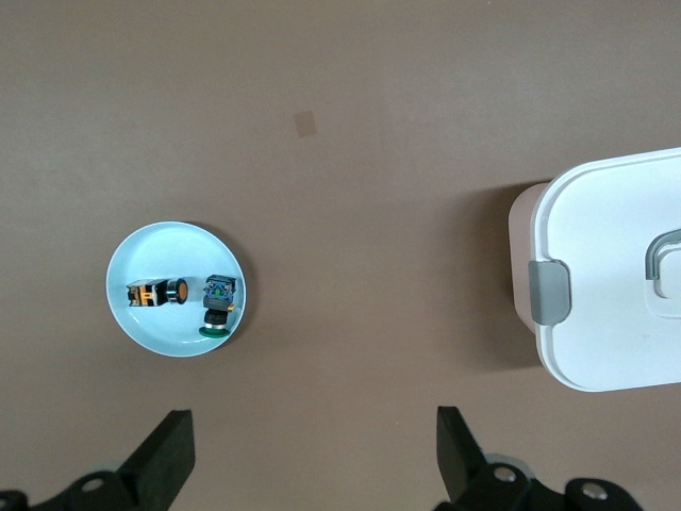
**Question:** Give me the depth of the blue plate seen at (160, 335). Reply in plain English.
**Answer:** Along the camera's viewing axis, the blue plate seen at (160, 335) is 22.4 inches out.

**Question:** Between the blue plate seen at (160, 335) and the orange switch seen at (156, 293), what's the distance? Reply in plain English.
**Answer:** The direct distance between the blue plate seen at (160, 335) and the orange switch seen at (156, 293) works out to 3.2 inches.

**Question:** please estimate depth for the point at (560, 266)
Reply in plain English.
**Answer:** Measured from the camera, the point at (560, 266) is 15.5 inches away.

